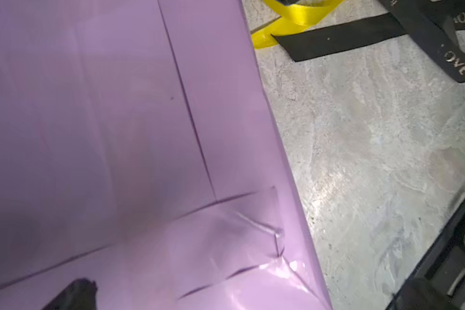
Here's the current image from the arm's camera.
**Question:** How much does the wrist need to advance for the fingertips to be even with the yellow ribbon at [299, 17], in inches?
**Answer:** 9.0 inches

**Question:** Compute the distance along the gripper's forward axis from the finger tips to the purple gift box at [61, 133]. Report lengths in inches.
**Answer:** 2.0 inches

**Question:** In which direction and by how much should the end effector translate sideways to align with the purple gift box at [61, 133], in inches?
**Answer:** left: 3.0 inches

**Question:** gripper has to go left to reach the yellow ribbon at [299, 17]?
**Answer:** no

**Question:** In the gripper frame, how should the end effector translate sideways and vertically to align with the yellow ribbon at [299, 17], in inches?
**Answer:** right: 1.8 inches, up: 1.0 inches

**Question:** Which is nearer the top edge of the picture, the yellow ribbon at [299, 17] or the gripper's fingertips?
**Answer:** the yellow ribbon at [299, 17]

